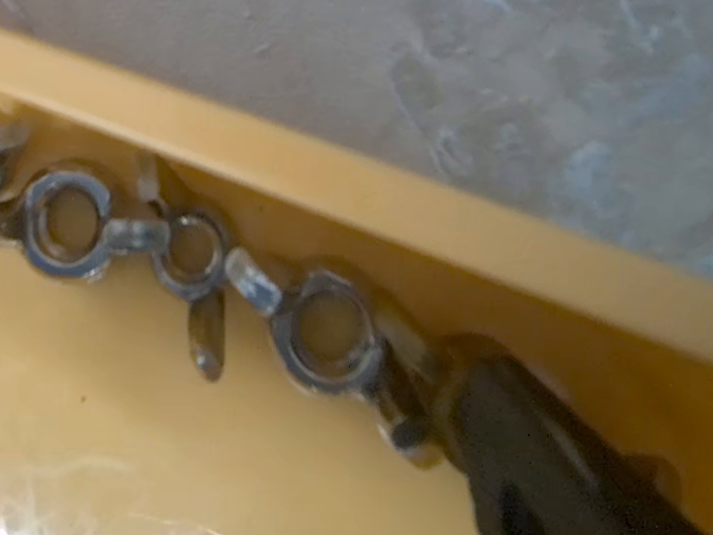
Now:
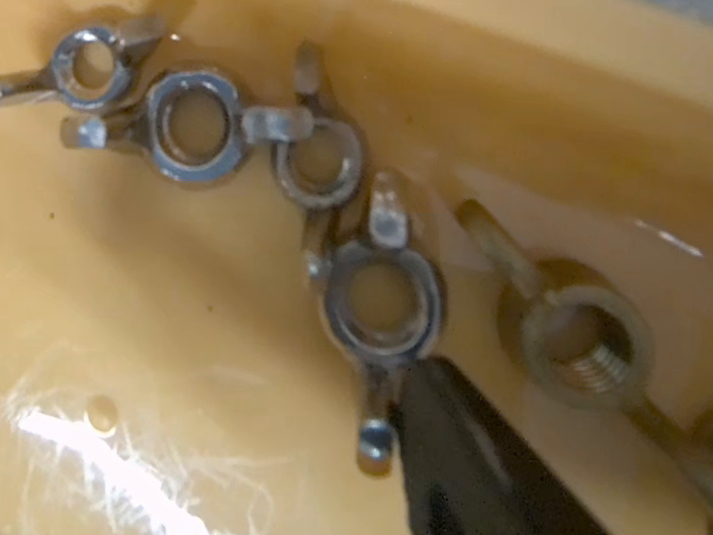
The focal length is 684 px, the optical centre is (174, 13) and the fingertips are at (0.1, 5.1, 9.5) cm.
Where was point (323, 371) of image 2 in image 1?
[191, 452]
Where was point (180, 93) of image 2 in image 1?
[55, 192]
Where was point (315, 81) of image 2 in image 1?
[157, 190]
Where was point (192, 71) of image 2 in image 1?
[66, 171]
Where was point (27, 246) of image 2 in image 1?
out of view
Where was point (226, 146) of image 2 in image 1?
[98, 242]
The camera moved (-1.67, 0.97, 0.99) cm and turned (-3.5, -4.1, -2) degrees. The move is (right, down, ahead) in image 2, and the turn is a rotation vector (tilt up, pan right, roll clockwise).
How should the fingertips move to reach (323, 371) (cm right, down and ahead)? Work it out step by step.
Match in image 1: (191, 452)
Lens distortion: small
Corrected for the turn = (191, 452) rotated by (3.5, 4.1, 2) degrees = (224, 398)
Disparity in x = 224 − 323 = -99 px
Pixels from centre = 224 − 174 = 50 px
Depth = (focal length × move right − pixels from centre × move ahead) ÷ disparity = (684 × (-1.67) − 50 × 0.99) ÷ (-99) = (-1142.28 − 49.5) ÷ (-99) = -1191.78 ÷ (-99) = 12.0 cm
Right of the camera ≈ 2.6 cm
Down from the camera ≈ 5.9 cm
Offset = (right, down, depth) − fingertips = (2.6, 5.9, 12.0) − (0.1, 5.1, 9.5) = (2.5, 0.8, 2.5) cm
Between the fingers? no
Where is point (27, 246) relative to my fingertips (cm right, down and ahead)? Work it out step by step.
Match in image 1: out of view, so can't triangulate
Depth by eye ≈ 13.4 cm
Right of the camera ≈ -2.9 cm
Down from the camera ≈ 4.3 cm
Offset = (right, down, depth) − fingertips = (-2.9, 4.3, 13.4) − (0.1, 5.1, 9.5) = (-3.0, -0.8, 3.9) cm
Between the fingers? no
